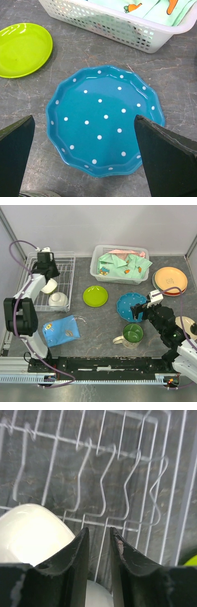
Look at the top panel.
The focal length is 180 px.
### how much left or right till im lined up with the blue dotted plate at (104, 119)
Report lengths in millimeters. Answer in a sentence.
The arm's lateral step to align the jaws with the blue dotted plate at (104, 119) is 35 mm right.

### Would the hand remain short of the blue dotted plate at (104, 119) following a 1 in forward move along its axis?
yes

